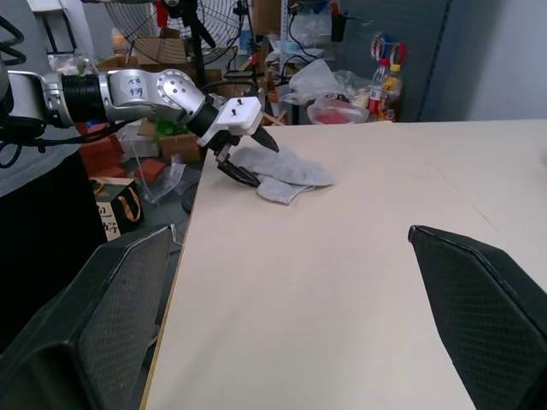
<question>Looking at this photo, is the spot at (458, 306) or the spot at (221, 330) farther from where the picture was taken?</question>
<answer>the spot at (221, 330)</answer>
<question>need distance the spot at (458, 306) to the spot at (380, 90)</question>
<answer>1.180 meters</answer>
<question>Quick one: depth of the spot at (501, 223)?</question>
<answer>0.411 meters</answer>
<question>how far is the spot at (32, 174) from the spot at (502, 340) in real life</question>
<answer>0.582 meters</answer>
